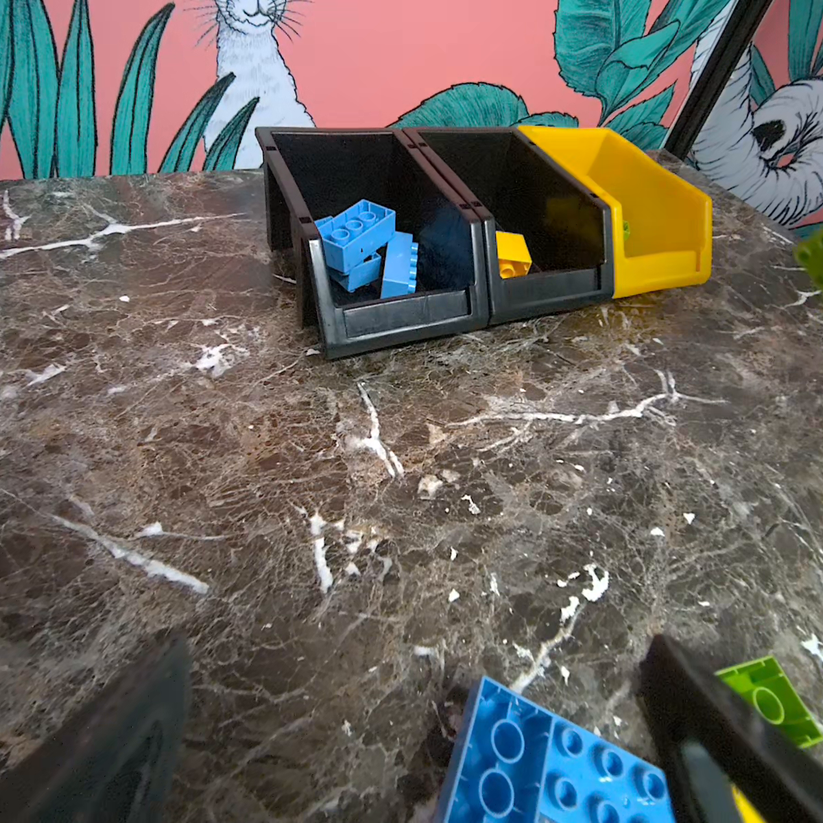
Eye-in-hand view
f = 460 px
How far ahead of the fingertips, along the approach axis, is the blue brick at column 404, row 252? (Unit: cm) 30.2 centimeters forward.
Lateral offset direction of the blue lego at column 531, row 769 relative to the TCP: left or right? From what I can see, right.
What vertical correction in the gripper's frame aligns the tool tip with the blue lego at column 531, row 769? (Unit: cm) Shift 10.8 centimeters down.
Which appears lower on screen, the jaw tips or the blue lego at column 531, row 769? The blue lego at column 531, row 769 is lower in the shot.
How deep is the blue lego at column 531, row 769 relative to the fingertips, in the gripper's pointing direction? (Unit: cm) I'd say 3.5 centimeters.
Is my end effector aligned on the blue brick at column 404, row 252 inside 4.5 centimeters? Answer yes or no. yes
